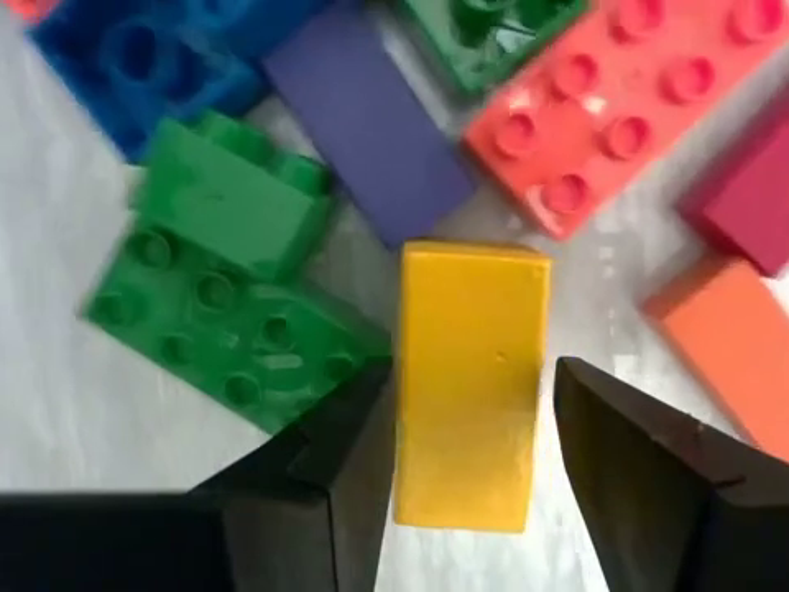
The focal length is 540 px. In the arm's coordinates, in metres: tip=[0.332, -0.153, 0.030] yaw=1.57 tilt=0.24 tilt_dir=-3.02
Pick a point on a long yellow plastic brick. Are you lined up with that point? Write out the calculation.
Long yellow plastic brick: at (467, 382)
Where the gripper would land: (468, 388)
Offset right in the picture ≈ 0.000 m
Offset up in the picture ≈ 0.001 m
Picture right, in the arm's axes = (cos(yaw), sin(yaw)) = (cos(1.57), sin(1.57)) = (0.001, 1.000)
Picture up, in the arm's axes = (-sin(yaw), cos(yaw)) = (-1.000, 0.001)
Move = offset right * picture right + offset up * picture up = 0.000 * (0.001, 1.000) + 0.001 * (-1.000, 0.001) = (-0.001, 0.000) m
Goal = tip + move = (0.332, -0.153) + (-0.001, 0.000) = (0.331, -0.153) m
Length of the move = sqrt((-0.001)^2 + 0.000^2) = 0.001 m
Lined up (within 0.02 m)? 0.001 < 0.02, so yes
